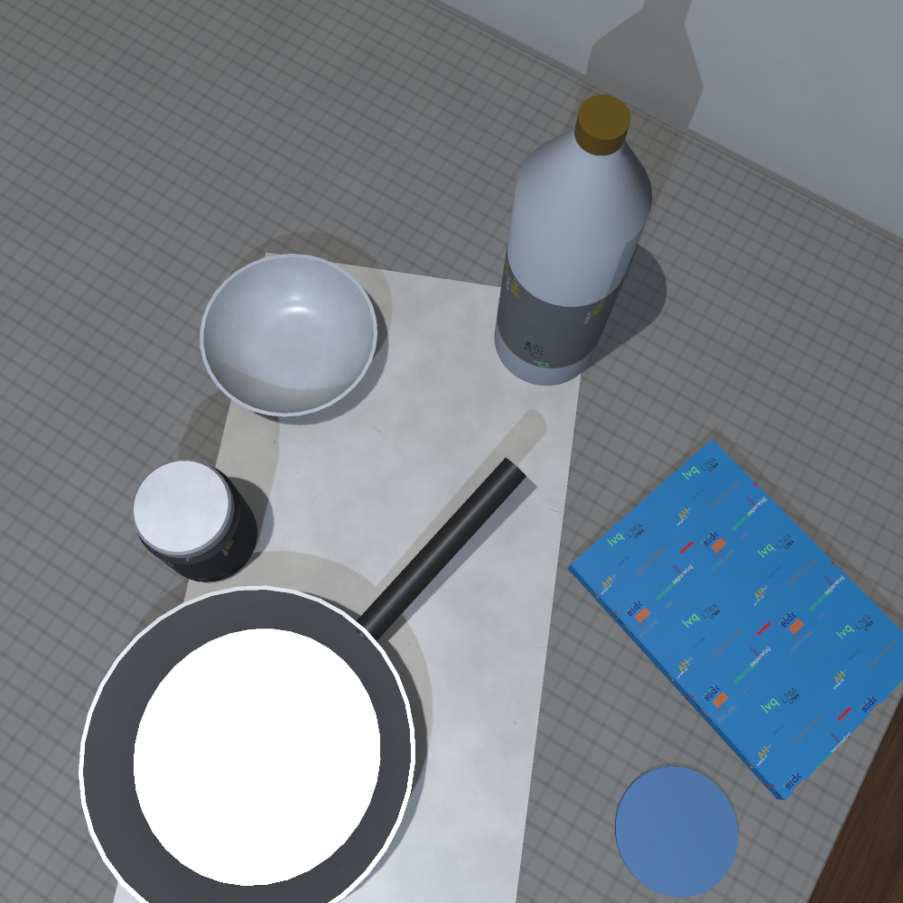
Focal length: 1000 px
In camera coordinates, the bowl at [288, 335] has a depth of 85.5 cm.
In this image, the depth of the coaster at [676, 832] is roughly 74.3 cm.
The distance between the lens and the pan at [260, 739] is 75.6 cm.
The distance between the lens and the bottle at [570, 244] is 62.4 cm.
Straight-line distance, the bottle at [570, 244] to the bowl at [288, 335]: 31.6 cm.
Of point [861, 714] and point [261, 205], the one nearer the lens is point [861, 714].
